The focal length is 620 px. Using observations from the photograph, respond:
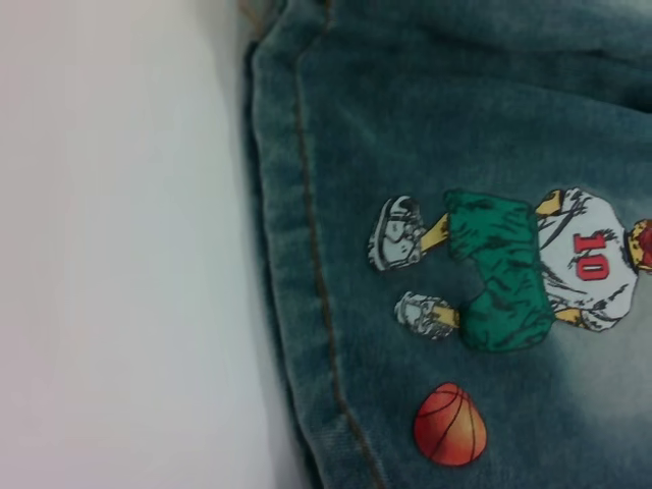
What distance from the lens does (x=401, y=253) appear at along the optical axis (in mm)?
209

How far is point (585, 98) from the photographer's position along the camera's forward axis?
249 mm

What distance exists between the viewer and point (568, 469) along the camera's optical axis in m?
0.237

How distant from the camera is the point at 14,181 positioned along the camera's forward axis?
155 millimetres

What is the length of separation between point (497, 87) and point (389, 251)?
0.077 metres

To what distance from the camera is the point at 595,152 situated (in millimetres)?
267

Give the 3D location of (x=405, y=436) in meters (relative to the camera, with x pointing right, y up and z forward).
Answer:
(0.028, -0.061, 0.200)

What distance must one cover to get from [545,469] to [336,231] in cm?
12.1

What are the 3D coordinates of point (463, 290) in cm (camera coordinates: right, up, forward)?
(5.1, -1.5, 22.0)

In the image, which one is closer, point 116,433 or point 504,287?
point 116,433

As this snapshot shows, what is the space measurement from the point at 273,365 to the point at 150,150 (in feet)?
0.234

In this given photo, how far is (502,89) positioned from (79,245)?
0.519ft

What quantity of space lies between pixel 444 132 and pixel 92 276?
13.2 cm

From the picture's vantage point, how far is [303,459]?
0.185 meters

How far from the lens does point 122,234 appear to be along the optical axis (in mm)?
166

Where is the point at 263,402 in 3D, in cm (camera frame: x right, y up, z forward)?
(-1.6, -4.5, 18.0)

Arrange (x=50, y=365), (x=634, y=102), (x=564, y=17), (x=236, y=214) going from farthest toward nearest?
(x=634, y=102) → (x=564, y=17) → (x=236, y=214) → (x=50, y=365)

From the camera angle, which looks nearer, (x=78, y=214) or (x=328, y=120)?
(x=78, y=214)

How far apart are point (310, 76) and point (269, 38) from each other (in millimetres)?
22

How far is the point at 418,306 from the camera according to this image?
0.210 metres

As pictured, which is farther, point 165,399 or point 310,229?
point 310,229

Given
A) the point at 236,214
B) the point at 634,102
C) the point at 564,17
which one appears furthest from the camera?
the point at 634,102

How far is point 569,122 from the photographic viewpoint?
24.8 cm
